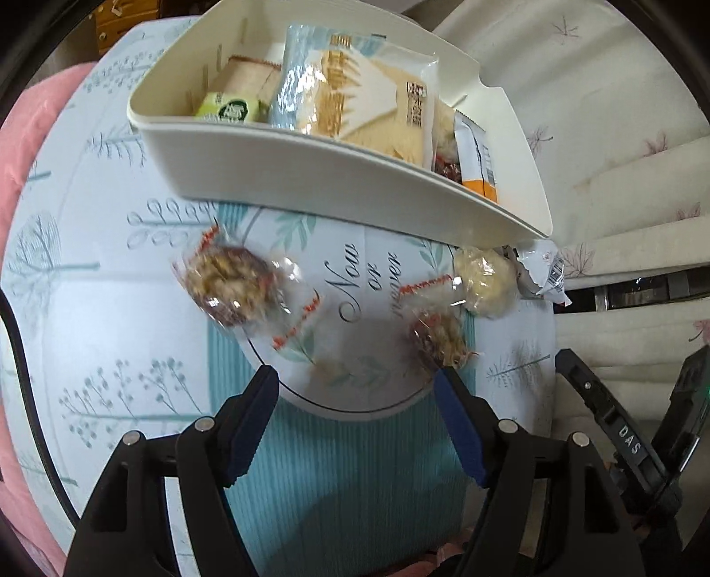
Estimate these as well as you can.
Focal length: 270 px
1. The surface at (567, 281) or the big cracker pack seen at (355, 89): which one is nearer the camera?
The big cracker pack seen at (355, 89)
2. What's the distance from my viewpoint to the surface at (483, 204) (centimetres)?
Around 14.9 centimetres
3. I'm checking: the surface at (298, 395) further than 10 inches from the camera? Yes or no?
No
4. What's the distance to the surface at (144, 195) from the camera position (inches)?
Around 5.5 inches
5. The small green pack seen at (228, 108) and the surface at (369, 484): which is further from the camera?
The surface at (369, 484)
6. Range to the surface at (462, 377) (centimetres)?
Around 23.1 centimetres
